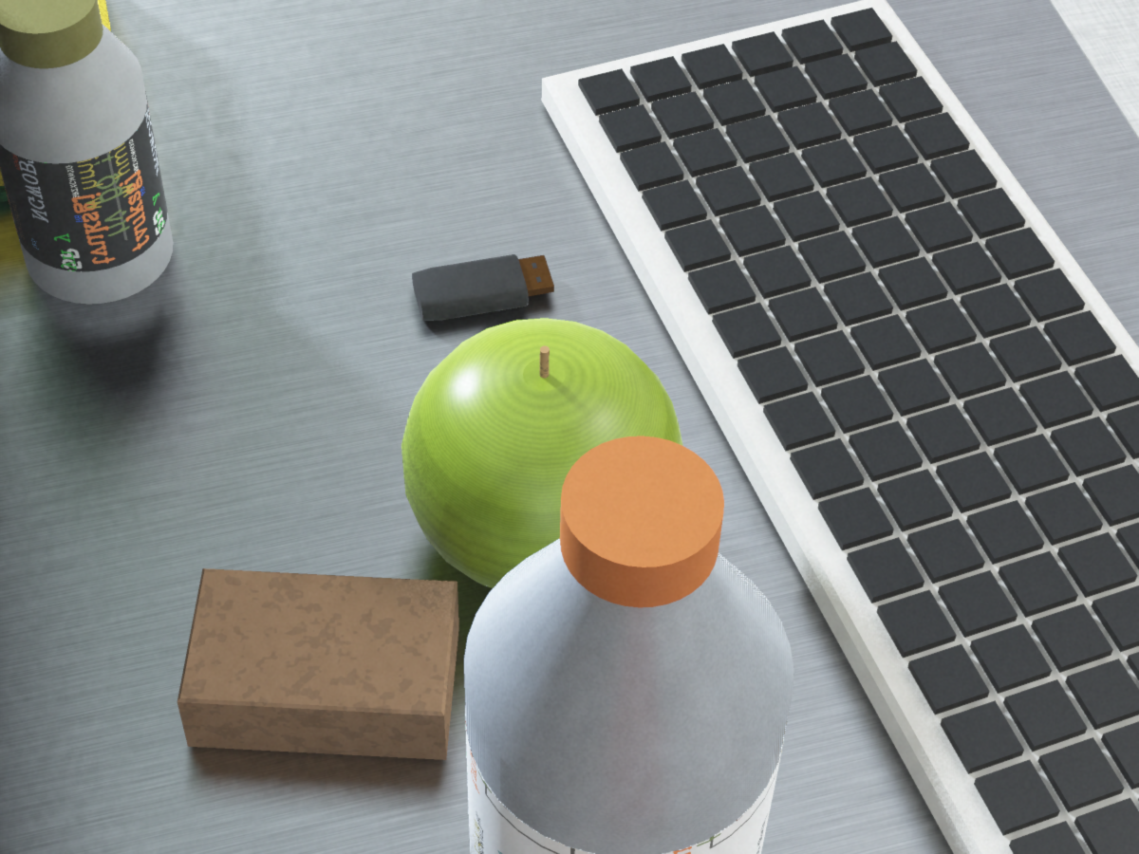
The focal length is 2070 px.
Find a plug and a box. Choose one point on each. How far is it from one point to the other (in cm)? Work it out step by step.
Plug: pixel (480, 286), depth ≈ 65.3 cm
Box: pixel (321, 664), depth ≈ 54.6 cm
Offset across the image ≈ 11.3 cm
Depth offset = 65.3 - 54.6 = 10.7 cm
Distance = √(offset across the image² + depth offset²) = √(11.3² + 10.7²) = 15.6 cm
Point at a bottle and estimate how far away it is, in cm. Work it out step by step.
Position in the image: (626, 675)
Opposite edges: (466, 645), (789, 645)
Apparent size = 789 - 466 = 323 px
Real size ≈ 6.6 cm
Depth = focal length × real size / apparent size = 2070 × 6.6 / 323 = 42.3 cm
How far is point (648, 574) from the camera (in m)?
0.373
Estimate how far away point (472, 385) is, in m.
0.550
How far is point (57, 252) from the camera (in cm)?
63.9
